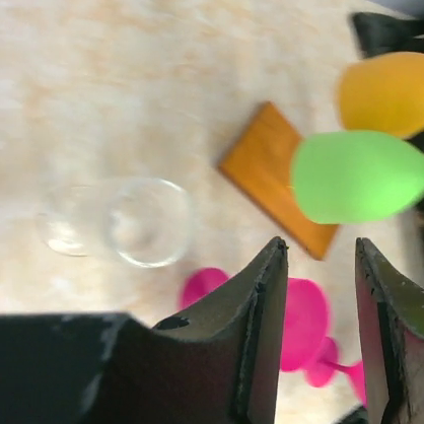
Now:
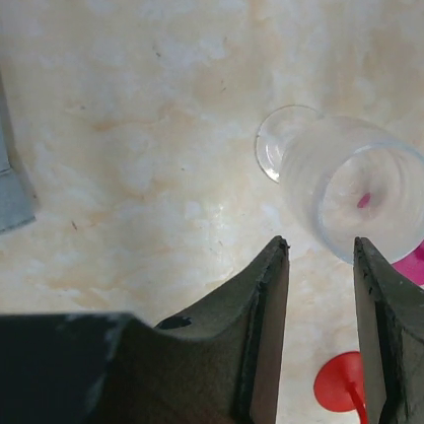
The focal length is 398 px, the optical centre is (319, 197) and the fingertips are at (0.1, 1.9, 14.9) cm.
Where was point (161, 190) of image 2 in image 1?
out of view
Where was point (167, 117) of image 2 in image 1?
out of view
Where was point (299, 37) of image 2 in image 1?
[76, 131]
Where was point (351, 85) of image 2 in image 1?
[127, 167]
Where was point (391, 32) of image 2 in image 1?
[155, 127]
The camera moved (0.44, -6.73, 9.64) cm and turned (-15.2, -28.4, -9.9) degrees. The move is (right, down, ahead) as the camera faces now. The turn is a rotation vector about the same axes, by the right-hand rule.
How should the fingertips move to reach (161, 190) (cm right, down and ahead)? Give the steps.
In image 1: out of view, so can't triangulate
Depth ≈ 31.7 cm
Right of the camera = (x - centre x) × depth / focal length = (161 - 319) × 31.7 / 398 = -12.6 cm
Down from the camera = (y - centre y) × depth / focal length = (190 - 197) × 31.7 / 398 = -0.6 cm
Offset = (right, down, depth) - fingertips = (-12.6, -0.6, 31.7) - (0.1, 1.9, 14.9) = (-12.7, -2.5, 16.8) cm
Between the fingers? no
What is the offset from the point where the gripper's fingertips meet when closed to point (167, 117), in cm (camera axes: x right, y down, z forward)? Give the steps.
In image 1: out of view, so can't triangulate
Depth ≈ 30.4 cm
Right of the camera = (x - centre x) × depth / focal length = (167 - 319) × 30.4 / 398 = -11.6 cm
Down from the camera = (y - centre y) × depth / focal length = (117 - 197) × 30.4 / 398 = -6.1 cm
Offset = (right, down, depth) - fingertips = (-11.6, -6.1, 30.4) - (0.1, 1.9, 14.9) = (-11.7, -8.0, 15.5) cm
Between the fingers? no
